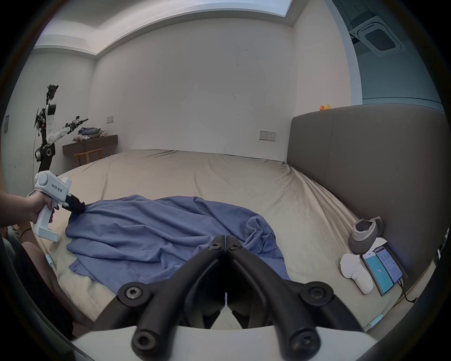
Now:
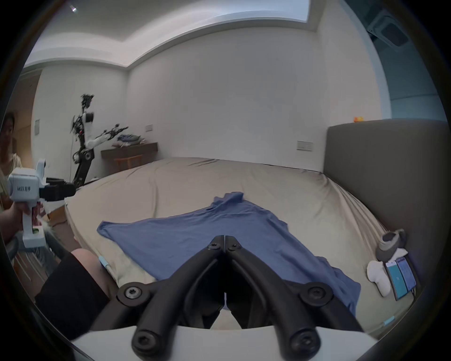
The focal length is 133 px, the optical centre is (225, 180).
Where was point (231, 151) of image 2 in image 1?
[190, 142]
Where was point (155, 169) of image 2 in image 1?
[111, 163]
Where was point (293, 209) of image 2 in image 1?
[249, 199]
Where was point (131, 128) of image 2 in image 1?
[91, 121]
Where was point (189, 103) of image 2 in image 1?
[150, 92]
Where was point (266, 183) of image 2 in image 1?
[222, 172]
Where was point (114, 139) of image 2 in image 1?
[74, 132]
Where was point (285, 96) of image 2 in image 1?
[250, 85]
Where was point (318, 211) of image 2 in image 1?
[278, 200]
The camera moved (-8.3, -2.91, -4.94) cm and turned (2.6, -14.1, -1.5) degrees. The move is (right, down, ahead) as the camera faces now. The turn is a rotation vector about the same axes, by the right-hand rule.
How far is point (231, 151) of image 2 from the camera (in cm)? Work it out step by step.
Same point in image 1: (190, 142)
Lens distortion: small
Without the rotation = (190, 142) rotated by (-2.6, 14.1, 1.5) degrees = (225, 149)
Parallax in x = 225 - 231 = -6 px, too small to triangulate
Depth ≈ 152.3 cm
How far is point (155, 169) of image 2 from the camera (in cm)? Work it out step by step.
Same point in image 1: (111, 163)
Lens distortion: too large to triangulate
Depth ≈ 115.9 cm
